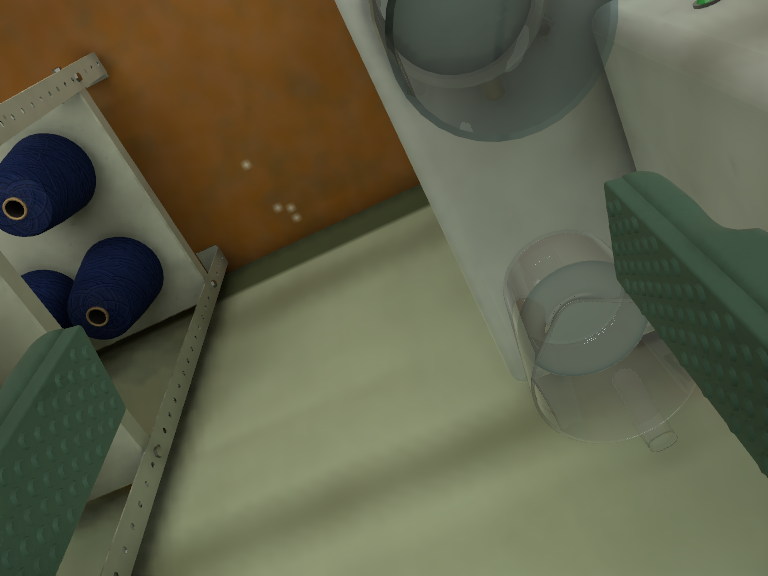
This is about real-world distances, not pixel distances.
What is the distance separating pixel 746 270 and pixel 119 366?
4.372 feet

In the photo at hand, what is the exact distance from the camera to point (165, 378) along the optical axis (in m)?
1.19

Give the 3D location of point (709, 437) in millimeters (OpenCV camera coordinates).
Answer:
(273, 125, 612)

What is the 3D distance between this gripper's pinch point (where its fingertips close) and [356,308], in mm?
947

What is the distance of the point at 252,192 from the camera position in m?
1.40

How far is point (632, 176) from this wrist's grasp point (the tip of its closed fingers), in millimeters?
59

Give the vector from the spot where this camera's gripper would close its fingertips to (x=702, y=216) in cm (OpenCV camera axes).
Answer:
(5.7, -1.4, -3.0)

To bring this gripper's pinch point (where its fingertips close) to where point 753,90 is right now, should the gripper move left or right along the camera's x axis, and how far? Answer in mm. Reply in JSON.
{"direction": "right", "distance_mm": 169}

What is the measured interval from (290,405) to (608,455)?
17.35 inches

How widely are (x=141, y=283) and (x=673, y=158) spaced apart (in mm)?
935

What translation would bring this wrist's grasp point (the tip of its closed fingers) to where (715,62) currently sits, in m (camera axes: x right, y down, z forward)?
(0.169, -0.113, 0.210)

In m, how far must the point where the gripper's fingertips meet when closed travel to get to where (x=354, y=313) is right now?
0.94

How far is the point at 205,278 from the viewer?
1.32 metres

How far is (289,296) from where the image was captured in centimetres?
123.8

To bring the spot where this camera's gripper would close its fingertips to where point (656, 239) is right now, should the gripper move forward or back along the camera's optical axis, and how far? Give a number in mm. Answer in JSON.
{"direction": "back", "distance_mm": 31}

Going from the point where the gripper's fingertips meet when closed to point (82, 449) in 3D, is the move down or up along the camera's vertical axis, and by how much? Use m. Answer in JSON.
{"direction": "down", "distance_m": 0.027}

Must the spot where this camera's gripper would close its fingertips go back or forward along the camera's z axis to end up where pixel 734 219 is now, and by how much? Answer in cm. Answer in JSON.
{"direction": "forward", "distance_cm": 26.4}

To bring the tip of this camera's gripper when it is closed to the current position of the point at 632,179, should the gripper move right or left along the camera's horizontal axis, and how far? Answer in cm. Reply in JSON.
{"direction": "right", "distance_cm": 5.2}

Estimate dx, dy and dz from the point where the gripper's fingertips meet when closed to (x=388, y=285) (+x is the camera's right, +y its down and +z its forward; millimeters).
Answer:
(13, -7, 962)

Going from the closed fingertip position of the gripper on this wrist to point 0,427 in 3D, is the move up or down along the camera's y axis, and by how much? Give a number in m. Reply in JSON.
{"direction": "down", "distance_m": 0.020}
